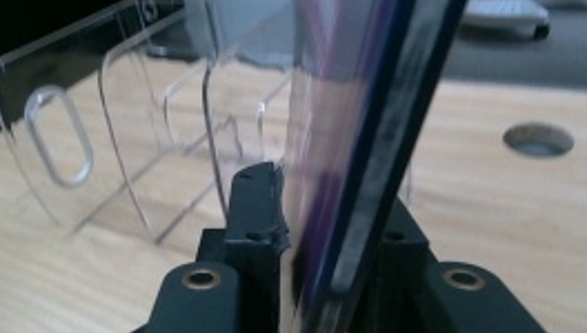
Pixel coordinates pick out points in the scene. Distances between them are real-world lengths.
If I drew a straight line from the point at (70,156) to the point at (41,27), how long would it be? approx. 137.6 cm
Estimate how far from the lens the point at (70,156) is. approx. 37.4 cm
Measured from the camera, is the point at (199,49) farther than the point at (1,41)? no
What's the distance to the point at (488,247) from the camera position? approx. 30.9 cm
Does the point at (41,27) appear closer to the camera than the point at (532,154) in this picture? no
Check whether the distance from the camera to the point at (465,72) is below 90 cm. no
